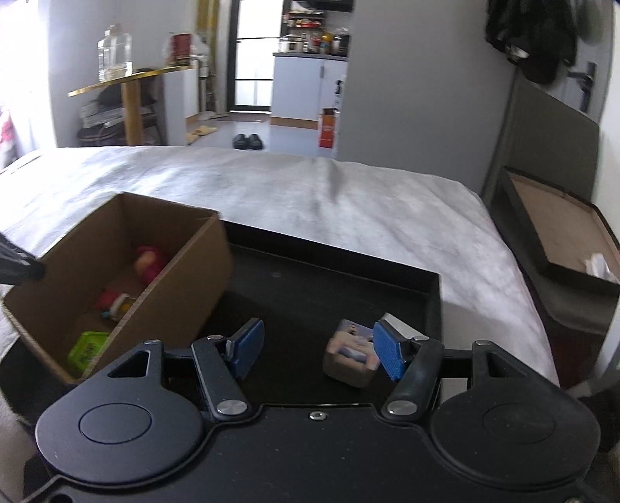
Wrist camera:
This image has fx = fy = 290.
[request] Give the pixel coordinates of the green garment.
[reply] I can't answer that: there isn't a green garment in the photo.
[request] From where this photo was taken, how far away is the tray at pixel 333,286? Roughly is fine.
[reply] The tray at pixel 333,286 sits about 31 centimetres away.
